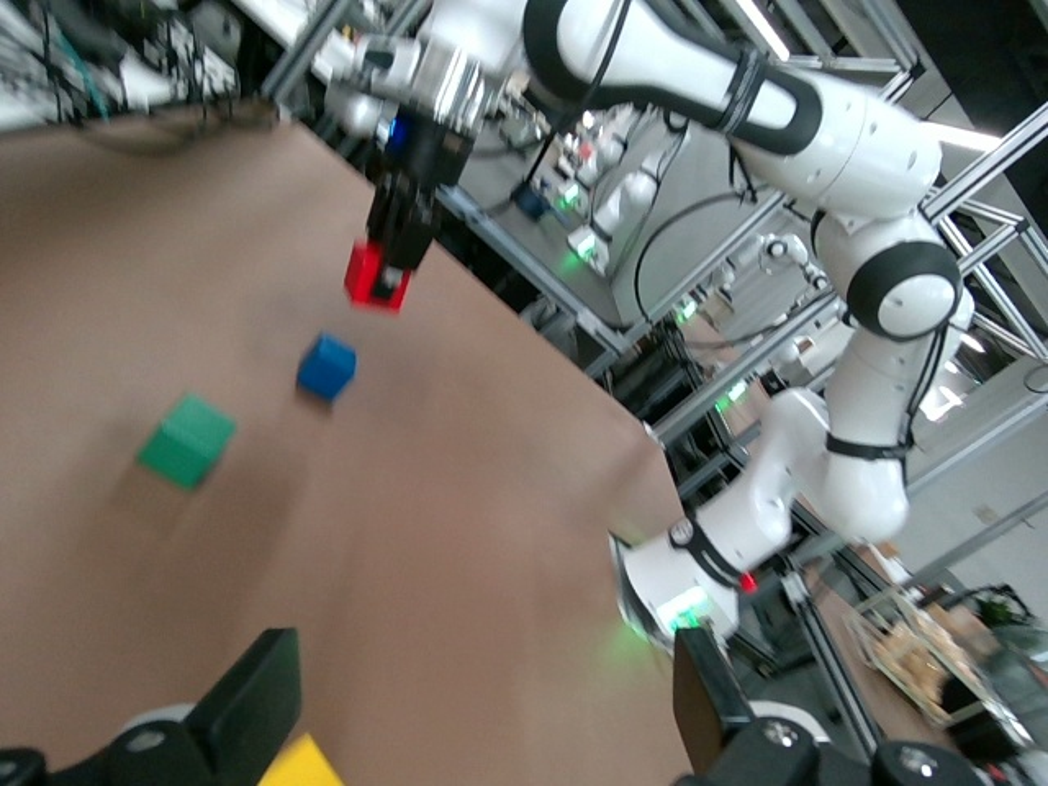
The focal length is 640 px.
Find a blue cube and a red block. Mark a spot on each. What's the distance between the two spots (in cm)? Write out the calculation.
Blue cube: pixel (328, 367), depth: about 73.5 cm
Red block: pixel (362, 277), depth: about 60.9 cm
Gap in the image plane: about 10.8 cm
Depth gap = 73.5 - 60.9 = 12.6 cm
Distance = sqrt(gap in the image plane^2 + depth gap^2) = sqrt(10.8^2 + 12.6^2) = 16.6 cm
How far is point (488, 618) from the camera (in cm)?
70.7
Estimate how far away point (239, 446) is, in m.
0.61
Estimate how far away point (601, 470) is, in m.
1.26
